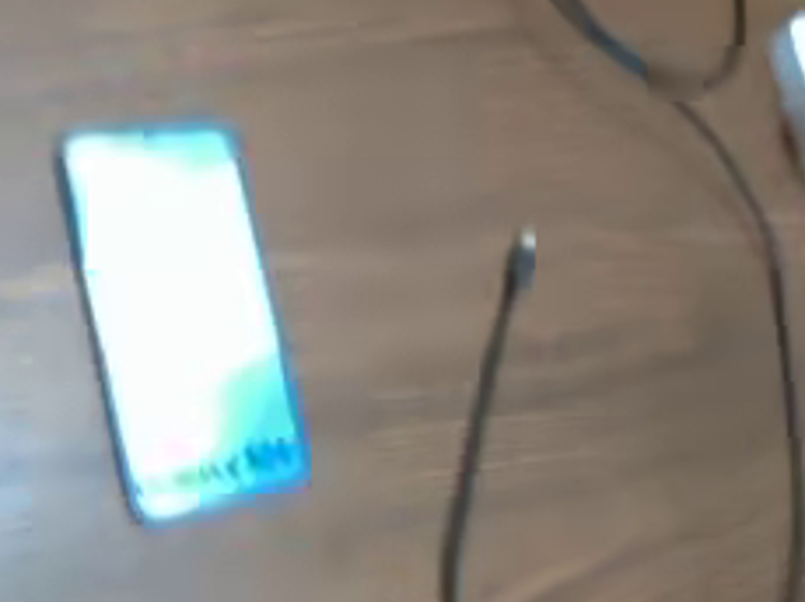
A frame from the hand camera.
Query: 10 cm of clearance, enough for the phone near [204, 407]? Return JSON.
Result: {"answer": true}
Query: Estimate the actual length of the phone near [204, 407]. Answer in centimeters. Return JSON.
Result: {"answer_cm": 16.2}
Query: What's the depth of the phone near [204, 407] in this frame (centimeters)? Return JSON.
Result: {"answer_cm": 46.7}
